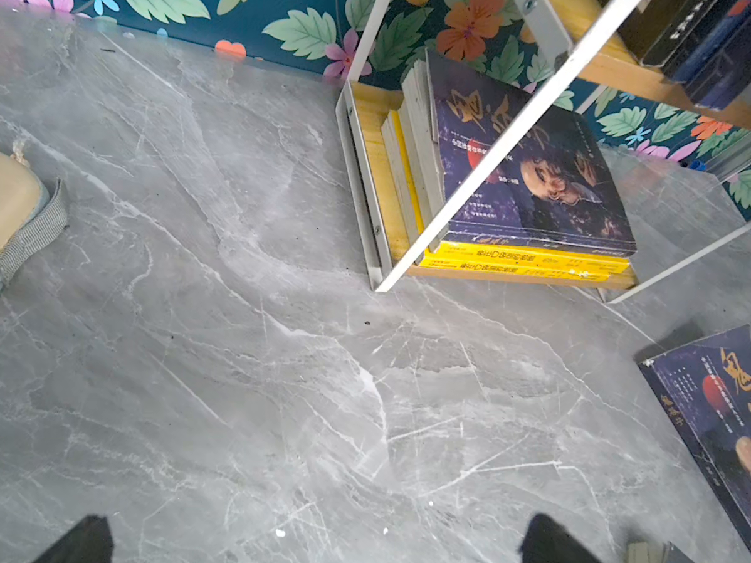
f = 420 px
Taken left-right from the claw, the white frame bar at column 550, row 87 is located 10.8 cm to the right.
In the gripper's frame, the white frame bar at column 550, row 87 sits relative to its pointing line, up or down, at 8.3 cm up.
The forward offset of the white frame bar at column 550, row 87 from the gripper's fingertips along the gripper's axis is 14.7 cm.
